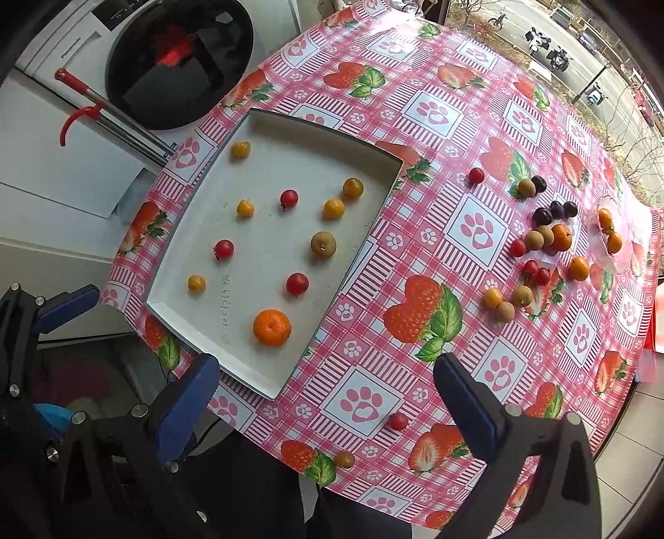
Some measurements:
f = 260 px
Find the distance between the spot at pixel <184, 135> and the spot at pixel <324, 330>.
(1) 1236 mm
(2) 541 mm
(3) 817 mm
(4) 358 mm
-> (3)
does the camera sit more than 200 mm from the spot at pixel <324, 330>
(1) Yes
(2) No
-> (1)
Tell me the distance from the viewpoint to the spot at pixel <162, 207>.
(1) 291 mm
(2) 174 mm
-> (1)
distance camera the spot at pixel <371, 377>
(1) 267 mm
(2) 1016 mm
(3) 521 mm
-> (1)
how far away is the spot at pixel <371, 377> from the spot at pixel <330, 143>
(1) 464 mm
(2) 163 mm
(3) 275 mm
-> (3)
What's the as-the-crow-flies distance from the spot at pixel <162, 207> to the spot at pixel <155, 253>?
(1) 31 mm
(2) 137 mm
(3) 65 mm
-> (3)
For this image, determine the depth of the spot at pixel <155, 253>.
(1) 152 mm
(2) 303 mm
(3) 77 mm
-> (2)
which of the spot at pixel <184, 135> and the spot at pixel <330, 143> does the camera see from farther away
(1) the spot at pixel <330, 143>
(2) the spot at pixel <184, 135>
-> (2)
